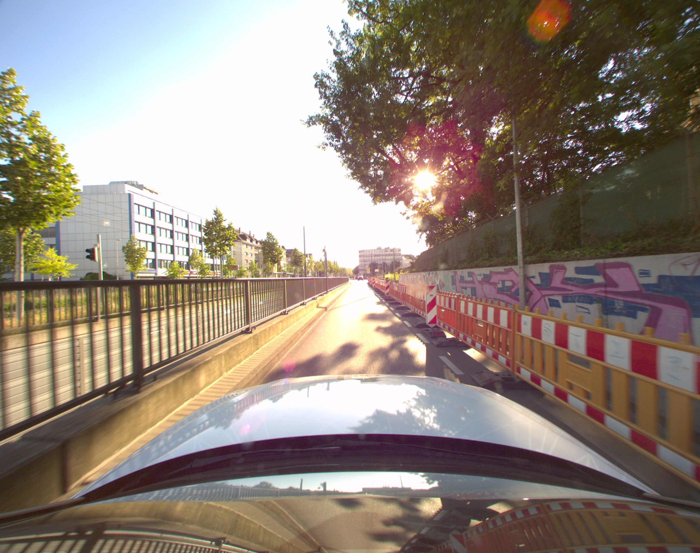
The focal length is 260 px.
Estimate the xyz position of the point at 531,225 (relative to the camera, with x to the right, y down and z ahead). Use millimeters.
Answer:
(6644, -1827, 9863)

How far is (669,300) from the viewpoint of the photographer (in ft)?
13.4

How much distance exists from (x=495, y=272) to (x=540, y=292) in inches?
89.8

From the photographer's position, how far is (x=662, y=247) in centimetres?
451

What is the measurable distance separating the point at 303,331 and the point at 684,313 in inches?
276

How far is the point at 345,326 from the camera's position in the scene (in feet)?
26.1

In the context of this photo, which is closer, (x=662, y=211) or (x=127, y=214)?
(x=662, y=211)

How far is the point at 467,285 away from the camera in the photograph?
11.8 meters

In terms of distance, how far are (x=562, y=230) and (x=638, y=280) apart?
4.31m

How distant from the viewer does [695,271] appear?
148 inches

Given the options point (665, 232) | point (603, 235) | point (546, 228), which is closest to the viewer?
point (665, 232)

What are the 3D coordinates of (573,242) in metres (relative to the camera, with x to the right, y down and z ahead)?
(6.51, -0.95, 7.82)

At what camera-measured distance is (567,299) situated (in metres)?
6.11

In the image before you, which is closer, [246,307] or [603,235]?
[246,307]

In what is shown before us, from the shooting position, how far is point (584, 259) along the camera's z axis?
5.68 meters

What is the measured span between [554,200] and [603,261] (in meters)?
4.40

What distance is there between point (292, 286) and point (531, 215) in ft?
30.0

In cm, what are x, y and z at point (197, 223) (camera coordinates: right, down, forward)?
(-4032, -1289, 6695)

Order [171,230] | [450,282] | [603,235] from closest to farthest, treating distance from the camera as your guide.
[603,235]
[450,282]
[171,230]

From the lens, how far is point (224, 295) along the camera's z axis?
4114 mm

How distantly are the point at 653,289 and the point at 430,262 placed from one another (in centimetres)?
1986

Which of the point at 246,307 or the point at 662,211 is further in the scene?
the point at 662,211

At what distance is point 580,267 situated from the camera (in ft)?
18.8
